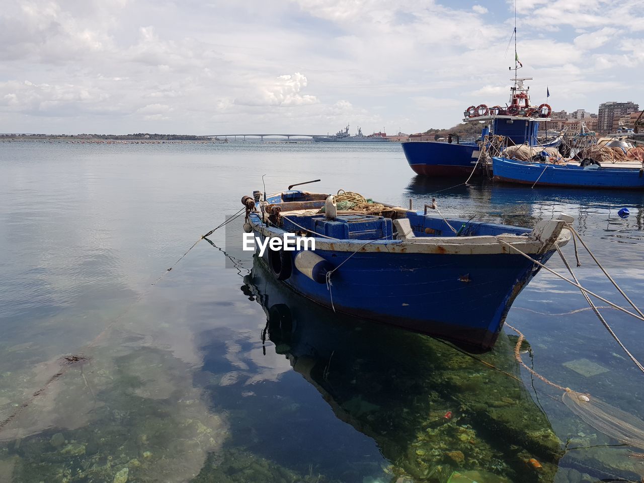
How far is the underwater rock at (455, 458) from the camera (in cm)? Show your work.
Opposite edges: (445, 456), (464, 456)
Actual span ≈ 20.3 cm
Apparent span = 464 - 445 = 19 px
Focal length ≈ 470 px
Depth = focal length × actual span / apparent span = 470 × 20.3 / 19 = 502.2 cm
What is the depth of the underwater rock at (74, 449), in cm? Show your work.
Opposite edges: (60, 450), (85, 450)
Actual span ≈ 26.3 cm
Apparent span = 85 - 60 = 25 px
Depth = focal length × actual span / apparent span = 470 × 26.3 / 25 = 494.4 cm
